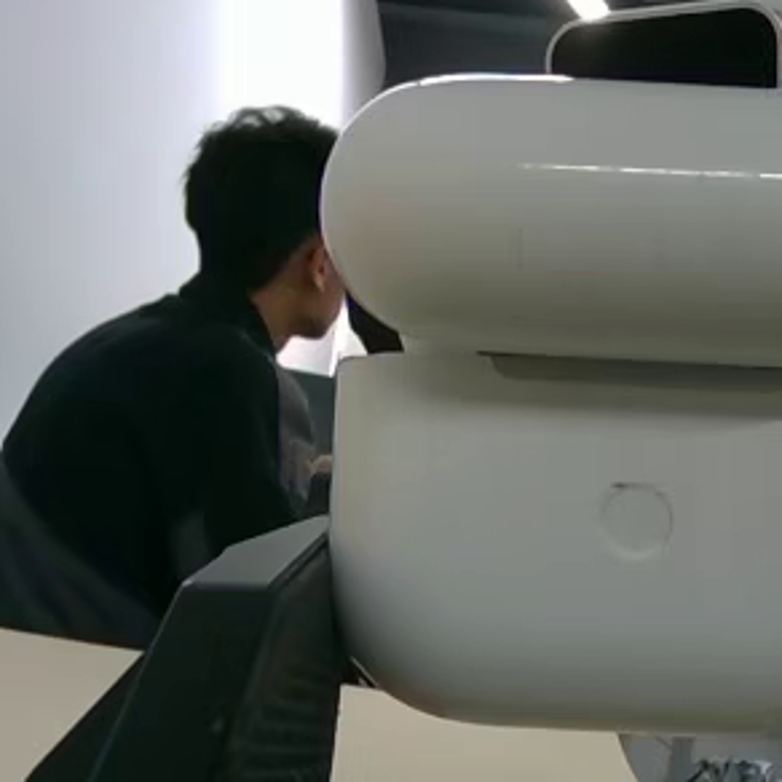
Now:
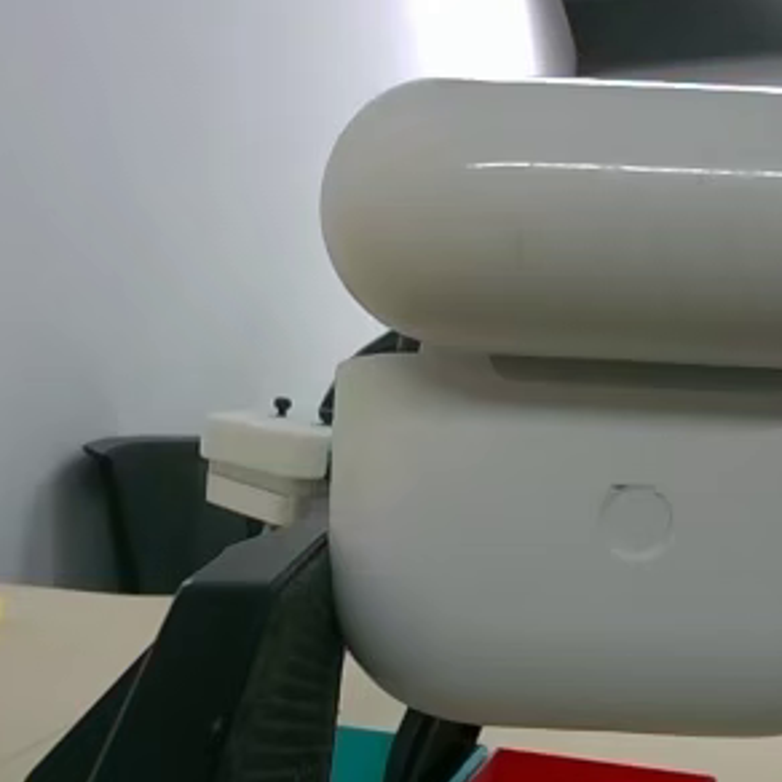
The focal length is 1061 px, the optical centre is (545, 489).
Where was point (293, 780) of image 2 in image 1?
on the gripper
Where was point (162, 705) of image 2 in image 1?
on the gripper
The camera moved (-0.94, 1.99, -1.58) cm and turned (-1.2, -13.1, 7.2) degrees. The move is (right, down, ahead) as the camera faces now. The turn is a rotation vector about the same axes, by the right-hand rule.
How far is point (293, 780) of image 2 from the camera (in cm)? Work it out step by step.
Match in image 1: it moves with the camera, so can't triangulate
Depth by eye ≈ 7.8 cm
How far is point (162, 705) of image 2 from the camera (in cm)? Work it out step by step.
Match in image 1: it moves with the camera, so can't triangulate
Depth by eye ≈ 6.7 cm
